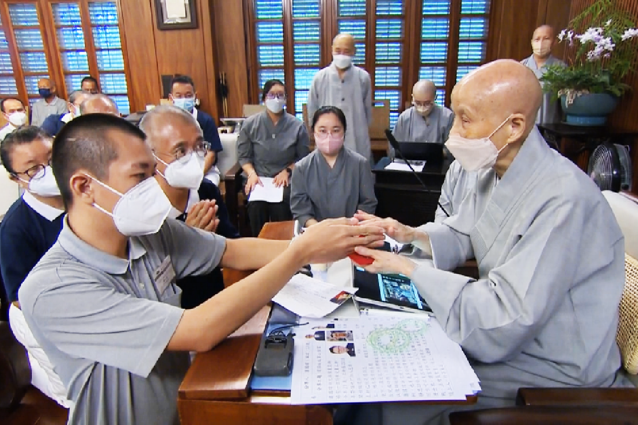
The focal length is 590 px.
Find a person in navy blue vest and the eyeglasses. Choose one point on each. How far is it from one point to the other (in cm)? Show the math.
Person in navy blue vest: at (187, 187), depth: about 157.0 cm
Eyeglasses: at (187, 152), depth: about 154.0 cm
Gap in the image plane: about 9.1 cm
Depth gap = 157.0 - 154.0 = 3.0 cm
Straight-line distance = sqrt(gap in the image plane^2 + depth gap^2) = sqrt(9.1^2 + 3.0^2) = 9.6 cm
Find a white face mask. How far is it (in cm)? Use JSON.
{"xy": [139, 208], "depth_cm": 105.8}
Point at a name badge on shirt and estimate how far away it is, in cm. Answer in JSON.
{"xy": [164, 275], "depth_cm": 115.1}
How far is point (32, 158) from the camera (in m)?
1.534
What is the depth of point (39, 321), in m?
0.957
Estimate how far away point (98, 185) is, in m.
1.030
